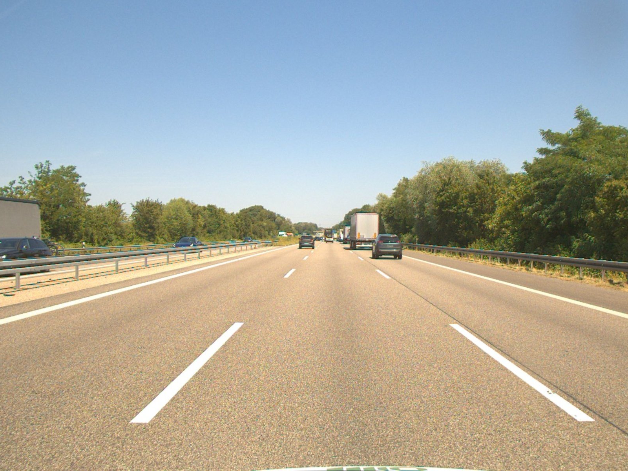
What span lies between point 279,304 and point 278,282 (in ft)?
20.6

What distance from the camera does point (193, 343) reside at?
899 centimetres

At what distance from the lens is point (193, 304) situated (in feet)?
46.0

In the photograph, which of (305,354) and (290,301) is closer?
(305,354)

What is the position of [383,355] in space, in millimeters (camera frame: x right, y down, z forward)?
(885, 1462, 8068)

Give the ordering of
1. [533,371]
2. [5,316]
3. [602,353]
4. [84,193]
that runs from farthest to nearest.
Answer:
[84,193]
[5,316]
[602,353]
[533,371]

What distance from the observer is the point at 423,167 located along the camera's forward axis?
7309cm

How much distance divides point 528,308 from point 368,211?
183ft

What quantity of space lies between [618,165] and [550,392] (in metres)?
28.5

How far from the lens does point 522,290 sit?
18042 mm

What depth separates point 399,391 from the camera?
20.7ft

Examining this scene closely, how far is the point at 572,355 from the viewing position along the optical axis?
323 inches

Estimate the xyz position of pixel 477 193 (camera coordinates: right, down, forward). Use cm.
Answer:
(1442, -353, 5532)

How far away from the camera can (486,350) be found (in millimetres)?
8563

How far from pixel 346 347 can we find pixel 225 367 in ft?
6.30

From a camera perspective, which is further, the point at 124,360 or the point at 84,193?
the point at 84,193

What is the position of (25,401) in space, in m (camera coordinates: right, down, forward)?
(-2.62, 1.44, 5.91)

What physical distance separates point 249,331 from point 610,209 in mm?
25288

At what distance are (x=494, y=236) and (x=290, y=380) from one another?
4843 cm

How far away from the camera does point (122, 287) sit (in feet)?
58.9

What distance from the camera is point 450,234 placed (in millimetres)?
66155

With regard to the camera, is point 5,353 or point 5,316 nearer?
point 5,353

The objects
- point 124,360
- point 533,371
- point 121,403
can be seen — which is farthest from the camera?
point 124,360
